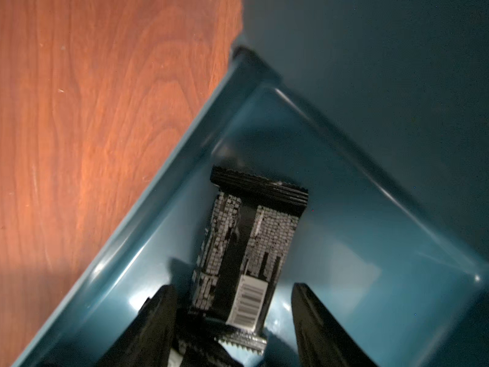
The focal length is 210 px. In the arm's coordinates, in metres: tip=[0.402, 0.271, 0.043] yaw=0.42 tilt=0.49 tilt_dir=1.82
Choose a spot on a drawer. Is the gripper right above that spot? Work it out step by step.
Drawer: at (348, 223)
Spot straight below the gripper: (236, 286)
Offset right in the image ≈ 0.069 m
Offset up in the image ≈ 0.028 m
Image right, in the arm's axes = (cos(yaw), sin(yaw)) = (cos(0.42), sin(0.42)) = (0.913, 0.408)
Image up, in the arm's axes = (-sin(yaw), cos(yaw)) = (-0.408, 0.913)
Move = offset right × image right + offset up × image up = 0.069 × (0.913, 0.408) + 0.028 × (-0.408, 0.913) = (0.052, 0.054) m
New position = tip + move = (0.402, 0.271) + (0.052, 0.054) = (0.454, 0.325) m
Distance to move = √(0.052² + 0.054²) = 0.075 m
Lined up (within 0.02 m)? 0.075 ≥ 0.02, so no
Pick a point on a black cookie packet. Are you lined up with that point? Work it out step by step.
Black cookie packet: at (250, 242)
Spot straight below the gripper: (236, 286)
Offset right in the image ≈ 0.008 m
Offset up in the image ≈ 0.022 m
Image right, in the arm's axes = (cos(yaw), sin(yaw)) = (cos(0.42), sin(0.42)) = (0.913, 0.408)
Image up, in the arm's axes = (-sin(yaw), cos(yaw)) = (-0.408, 0.913)
Move = offset right × image right + offset up × image up = 0.008 × (0.913, 0.408) + 0.022 × (-0.408, 0.913) = (-0.002, 0.023) m
New position = tip + move = (0.402, 0.271) + (-0.002, 0.023) = (0.400, 0.294) m
Distance to move = √((-0.002)² + 0.023²) = 0.023 m
Lined up (within 0.02 m)? 0.023 ≥ 0.02, so no
